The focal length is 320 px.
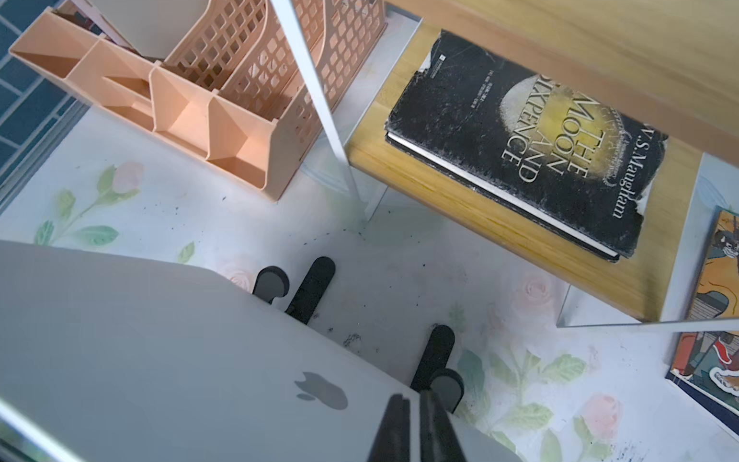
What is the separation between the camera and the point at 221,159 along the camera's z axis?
438 millimetres

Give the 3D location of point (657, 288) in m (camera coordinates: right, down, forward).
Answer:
(0.233, 0.044, 0.236)

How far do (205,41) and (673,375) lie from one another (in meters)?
0.697

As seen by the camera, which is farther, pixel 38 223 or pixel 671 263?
pixel 38 223

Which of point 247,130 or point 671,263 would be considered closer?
point 671,263

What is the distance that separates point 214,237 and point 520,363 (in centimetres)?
41.9

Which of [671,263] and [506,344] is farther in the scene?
[506,344]

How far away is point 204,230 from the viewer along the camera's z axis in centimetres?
45.4

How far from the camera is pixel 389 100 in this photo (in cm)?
29.1

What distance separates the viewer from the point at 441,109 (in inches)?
10.34

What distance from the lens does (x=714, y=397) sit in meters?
0.339

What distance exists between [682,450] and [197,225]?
654 mm

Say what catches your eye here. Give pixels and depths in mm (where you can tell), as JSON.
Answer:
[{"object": "worn black book", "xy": [525, 143], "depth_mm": 252}, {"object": "laptop lid", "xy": [142, 373]}, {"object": "dark logo", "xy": [321, 390]}]

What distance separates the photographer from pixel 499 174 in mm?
246

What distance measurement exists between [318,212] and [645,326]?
369mm

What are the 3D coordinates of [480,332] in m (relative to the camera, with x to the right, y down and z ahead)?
(0.141, 0.118, 0.395)

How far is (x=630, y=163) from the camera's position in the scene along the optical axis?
0.241 metres

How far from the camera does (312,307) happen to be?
410 millimetres
